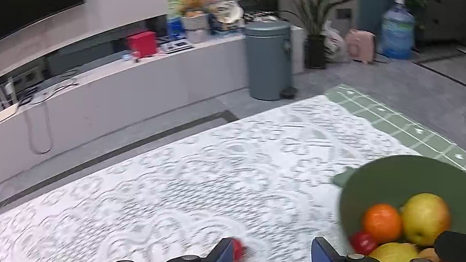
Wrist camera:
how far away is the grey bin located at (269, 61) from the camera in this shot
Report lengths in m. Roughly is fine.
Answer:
1.45 m.
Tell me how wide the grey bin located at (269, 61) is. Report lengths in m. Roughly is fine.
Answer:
0.24 m.
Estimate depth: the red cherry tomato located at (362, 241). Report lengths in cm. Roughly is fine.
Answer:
31 cm.
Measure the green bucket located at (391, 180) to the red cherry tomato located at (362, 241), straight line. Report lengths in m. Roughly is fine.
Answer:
0.09 m.
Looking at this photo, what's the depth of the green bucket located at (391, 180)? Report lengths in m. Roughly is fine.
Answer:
0.34 m.
